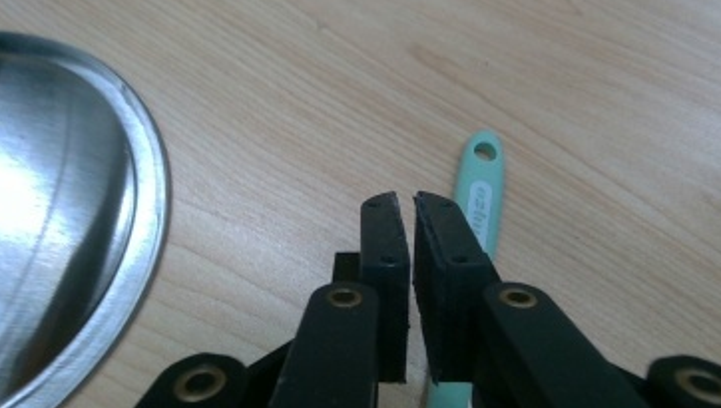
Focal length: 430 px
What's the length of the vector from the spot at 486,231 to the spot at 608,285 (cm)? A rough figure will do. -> 4 cm
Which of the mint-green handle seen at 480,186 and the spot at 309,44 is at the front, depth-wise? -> The mint-green handle seen at 480,186
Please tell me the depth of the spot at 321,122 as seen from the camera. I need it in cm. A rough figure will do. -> 15 cm
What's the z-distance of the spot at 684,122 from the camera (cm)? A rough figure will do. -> 16 cm
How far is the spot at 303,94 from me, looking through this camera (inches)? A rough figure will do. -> 6 in
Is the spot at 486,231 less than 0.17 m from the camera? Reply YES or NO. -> YES
